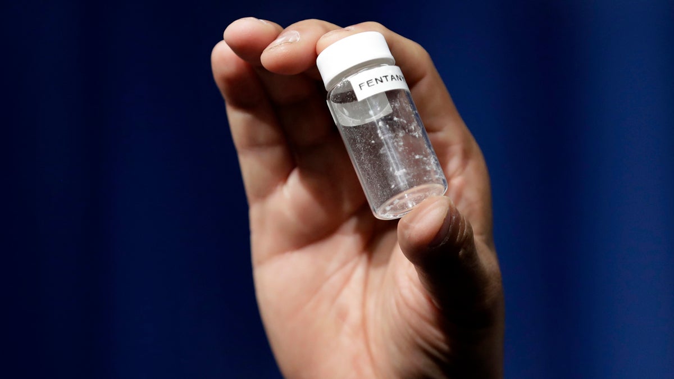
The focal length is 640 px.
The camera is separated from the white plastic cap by 0.207 meters.
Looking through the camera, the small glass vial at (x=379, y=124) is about 0.209 meters away.
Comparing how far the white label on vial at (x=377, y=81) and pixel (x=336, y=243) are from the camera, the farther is pixel (x=336, y=243).
